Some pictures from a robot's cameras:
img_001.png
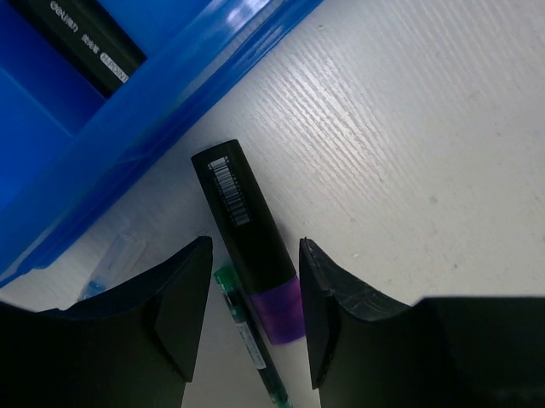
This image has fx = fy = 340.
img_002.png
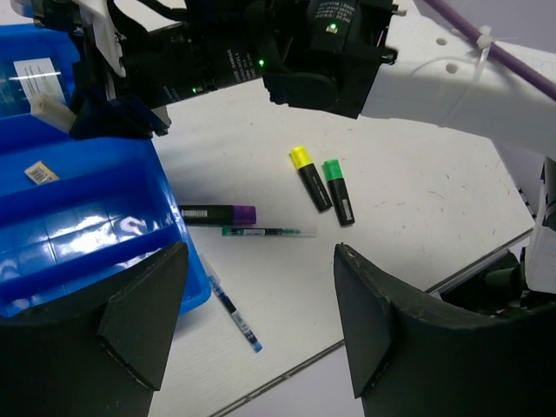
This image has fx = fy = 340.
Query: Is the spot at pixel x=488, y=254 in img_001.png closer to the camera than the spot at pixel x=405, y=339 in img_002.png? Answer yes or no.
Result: no
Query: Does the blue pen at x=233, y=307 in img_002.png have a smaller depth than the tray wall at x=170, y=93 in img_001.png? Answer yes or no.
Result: no
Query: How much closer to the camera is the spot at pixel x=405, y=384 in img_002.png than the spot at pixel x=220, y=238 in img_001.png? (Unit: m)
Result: 0.103
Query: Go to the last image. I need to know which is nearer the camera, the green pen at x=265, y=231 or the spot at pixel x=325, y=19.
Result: spot at pixel x=325, y=19
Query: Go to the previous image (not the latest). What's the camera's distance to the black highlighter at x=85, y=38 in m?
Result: 0.132
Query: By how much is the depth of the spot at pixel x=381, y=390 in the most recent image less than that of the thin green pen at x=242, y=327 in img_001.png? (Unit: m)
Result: 0.093
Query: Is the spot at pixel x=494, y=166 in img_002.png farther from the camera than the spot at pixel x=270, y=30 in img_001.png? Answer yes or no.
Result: yes
